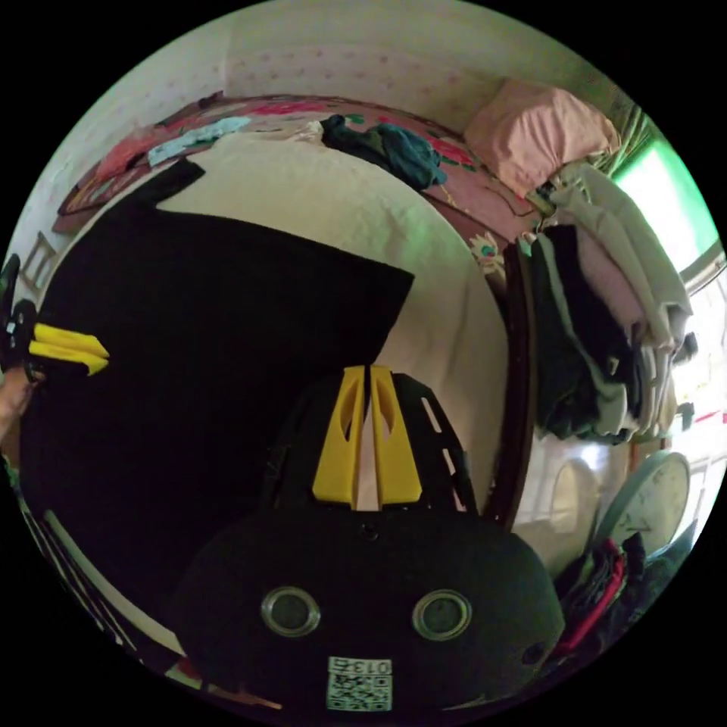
[request] I'd like the distance from the camera to the surface at (210, 466). Tell me briefly.
[reply] That's 16.8 cm.
[request] Let me know the depth of the surface at (504, 338). Tell me briefly.
[reply] I'd estimate 28.0 cm.
[request] Compare the surface at (524, 277) with the surface at (382, 219): which one is closer to the camera? Tell me briefly.
[reply] Closer: the surface at (524, 277)
[request] How far does the surface at (293, 251) lie from the point of view of this shot? Tell me briefly.
[reply] It's 24.1 cm away.
[request] Estimate depth: the surface at (489, 435). Tell me briefly.
[reply] About 23.7 cm.
[request] Along the viewing direction, how far away is the surface at (229, 485)? Tell me briefly.
[reply] The camera is 16.8 cm from the surface at (229, 485).
[request] What's the 3D distance the surface at (489, 435) to the surface at (229, 485)? Tell me briefly.
[reply] It comes to 30.4 cm.
